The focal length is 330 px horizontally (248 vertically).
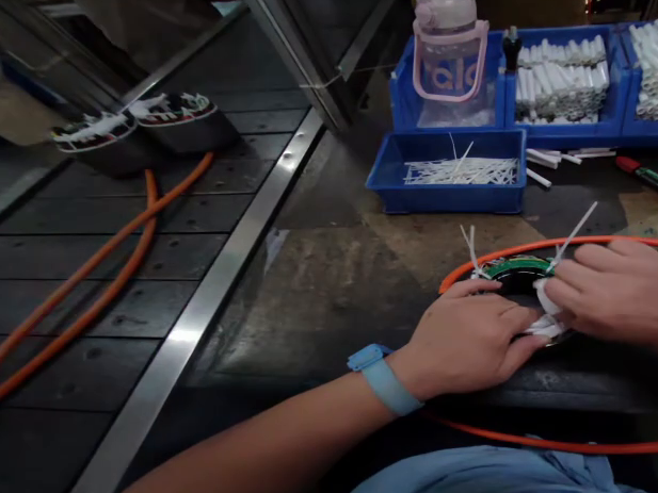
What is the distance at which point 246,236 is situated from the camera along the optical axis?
1.850 ft

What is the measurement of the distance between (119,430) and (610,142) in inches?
28.72

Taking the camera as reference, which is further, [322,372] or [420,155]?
[420,155]

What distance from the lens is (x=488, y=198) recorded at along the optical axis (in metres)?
0.404

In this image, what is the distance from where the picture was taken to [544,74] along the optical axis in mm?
442

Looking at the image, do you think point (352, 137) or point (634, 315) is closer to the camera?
point (634, 315)

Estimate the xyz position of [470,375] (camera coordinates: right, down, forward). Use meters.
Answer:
(0.088, 0.117, 0.202)

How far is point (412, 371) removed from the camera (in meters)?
0.223

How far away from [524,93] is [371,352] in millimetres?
505

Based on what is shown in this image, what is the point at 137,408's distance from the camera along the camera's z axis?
43.0 cm

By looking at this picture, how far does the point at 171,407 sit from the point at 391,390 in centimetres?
28.7

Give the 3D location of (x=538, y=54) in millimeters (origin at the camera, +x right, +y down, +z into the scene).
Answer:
(300, -386, 479)

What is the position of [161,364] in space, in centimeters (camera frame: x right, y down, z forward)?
(-17.4, 17.9, 46.1)

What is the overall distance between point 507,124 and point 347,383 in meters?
0.466

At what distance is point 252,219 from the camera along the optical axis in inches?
23.16

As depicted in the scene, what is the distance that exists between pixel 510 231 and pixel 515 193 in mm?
63

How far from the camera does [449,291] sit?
250mm

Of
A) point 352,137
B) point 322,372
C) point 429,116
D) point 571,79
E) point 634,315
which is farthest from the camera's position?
point 352,137

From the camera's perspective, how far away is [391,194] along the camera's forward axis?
1.487ft

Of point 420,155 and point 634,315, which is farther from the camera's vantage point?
point 420,155

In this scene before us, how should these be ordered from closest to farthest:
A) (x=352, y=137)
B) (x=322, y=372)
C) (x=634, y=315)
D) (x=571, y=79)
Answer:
(x=634, y=315) → (x=322, y=372) → (x=571, y=79) → (x=352, y=137)

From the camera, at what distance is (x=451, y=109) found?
522 mm

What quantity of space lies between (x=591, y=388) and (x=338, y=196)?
475mm
